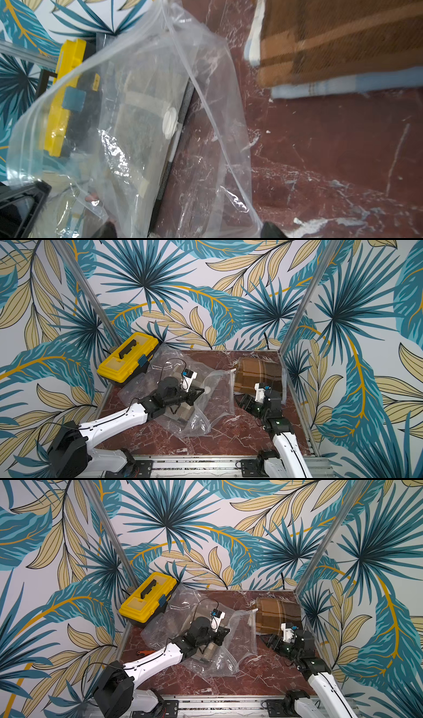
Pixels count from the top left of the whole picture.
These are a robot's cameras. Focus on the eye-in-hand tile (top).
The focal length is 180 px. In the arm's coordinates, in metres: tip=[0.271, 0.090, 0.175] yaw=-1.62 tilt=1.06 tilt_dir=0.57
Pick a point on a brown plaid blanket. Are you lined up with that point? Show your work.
Brown plaid blanket: at (353, 29)
Going straight down, the gripper lands at: (294, 211)
Gap right in the image: about 0.085 m
Gap up in the image: about 0.136 m
Image right, in the arm's axes = (cos(yaw), sin(yaw)) = (cos(-1.62), sin(-1.62)) = (-0.049, -0.999)
Image up, in the arm's axes = (-sin(yaw), cos(yaw)) = (0.999, -0.049)
Move = gap right * image right + gap up * image up = 0.085 * (-0.049, -0.999) + 0.136 * (0.999, -0.049) = (0.132, -0.092) m
New position = tip + move = (0.271, 0.090) + (0.132, -0.092) = (0.403, -0.002) m
Length of the move = sqrt(0.132^2 + (-0.092)^2) = 0.161 m
Lined up (within 0.02 m)? 0.161 >= 0.02, so no
